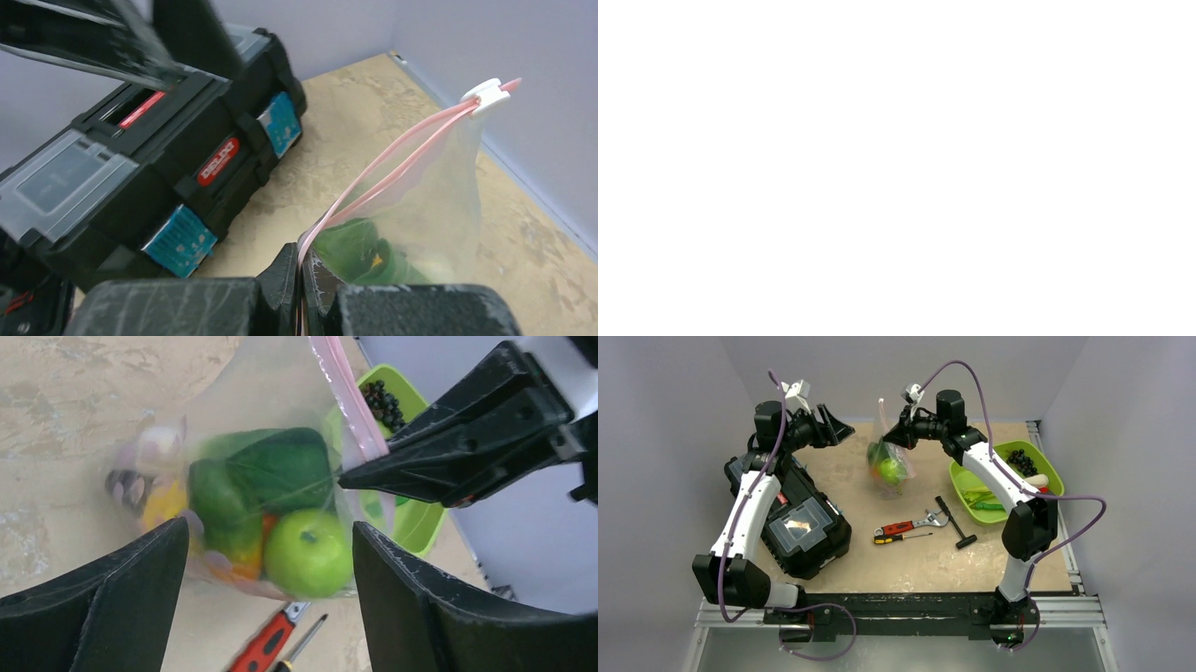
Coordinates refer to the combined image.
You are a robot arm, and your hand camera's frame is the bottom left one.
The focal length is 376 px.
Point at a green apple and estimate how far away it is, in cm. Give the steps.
Pixel: (310, 551)
Endpoints: (305, 510), (309, 598)
Size in pixels = √((309 - 305)² + (598 - 510)²) = 88 px
True size ≈ 6.8 cm
Distance from the camera = focal length × true size / size in pixels = 376 × 6.8 / 88 = 29.1 cm
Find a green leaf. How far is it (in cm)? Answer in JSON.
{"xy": [275, 469], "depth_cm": 27.2}
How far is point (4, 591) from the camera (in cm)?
35.6
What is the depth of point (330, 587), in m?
0.286
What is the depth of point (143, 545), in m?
0.109
